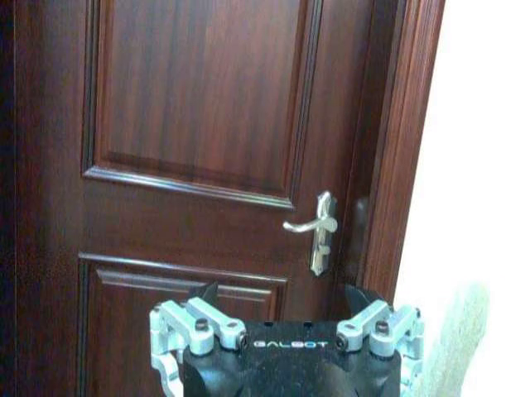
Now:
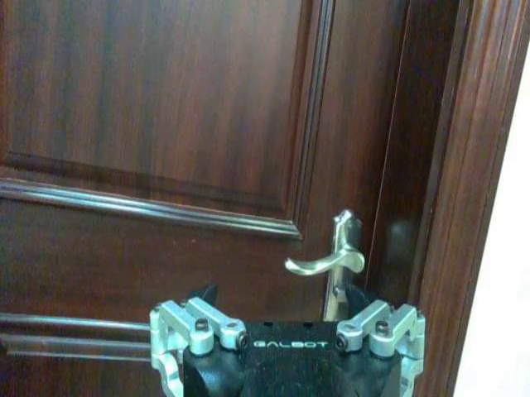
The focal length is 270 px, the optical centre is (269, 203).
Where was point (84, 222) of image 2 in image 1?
[151, 197]
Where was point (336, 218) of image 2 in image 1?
[319, 196]
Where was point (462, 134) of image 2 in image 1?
[394, 139]
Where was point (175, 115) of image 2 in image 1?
[210, 127]
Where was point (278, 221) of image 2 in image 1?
[279, 198]
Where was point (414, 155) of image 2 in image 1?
[368, 152]
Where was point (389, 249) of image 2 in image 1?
[354, 216]
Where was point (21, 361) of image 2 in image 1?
[110, 289]
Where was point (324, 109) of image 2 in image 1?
[310, 121]
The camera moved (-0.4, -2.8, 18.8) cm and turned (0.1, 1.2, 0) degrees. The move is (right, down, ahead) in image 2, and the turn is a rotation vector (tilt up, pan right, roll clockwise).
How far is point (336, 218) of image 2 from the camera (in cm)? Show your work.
Match in image 1: (319, 196)
Lens distortion: small
Corrected for the turn = (319, 196) rotated by (-0.1, -1.2, 0) degrees = (313, 196)
Shift in x = 313 - 336 = -23 px
Pixels from centre = 313 - 269 = 44 px
Depth = (focal length * move right - pixels from centre * move ahead) / shift = (270 * (-0.4) - 44 * 18.8) / (-23) = (-108 - 827.2) / (-23) = -935.2 / (-23) = 40.7 cm
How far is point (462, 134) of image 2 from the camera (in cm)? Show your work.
Match in image 1: (394, 139)
Lens distortion: small, but non-square pixels can throw off triangulation
Depth ≈ 31.0 cm
